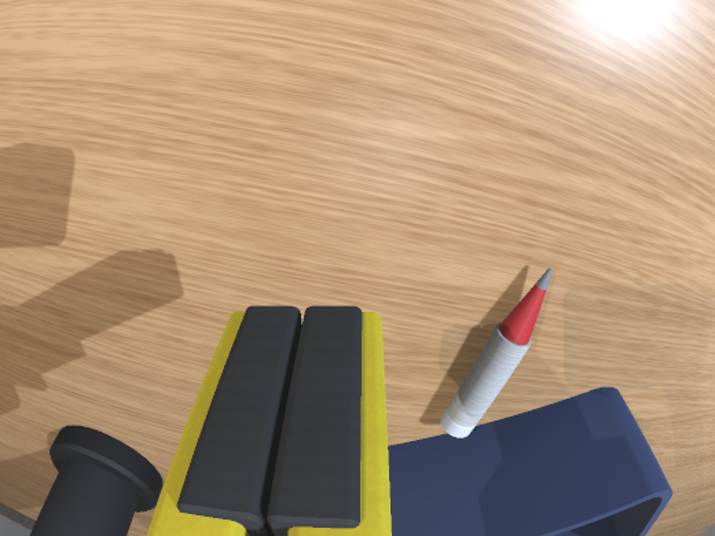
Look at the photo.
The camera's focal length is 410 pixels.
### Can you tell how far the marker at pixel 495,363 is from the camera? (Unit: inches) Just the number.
6

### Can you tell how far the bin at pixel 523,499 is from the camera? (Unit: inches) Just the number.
6

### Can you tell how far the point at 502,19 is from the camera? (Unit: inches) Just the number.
4

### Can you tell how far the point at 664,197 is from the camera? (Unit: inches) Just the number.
6

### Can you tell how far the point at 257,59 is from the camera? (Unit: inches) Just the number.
5

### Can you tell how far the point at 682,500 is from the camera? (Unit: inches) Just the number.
13

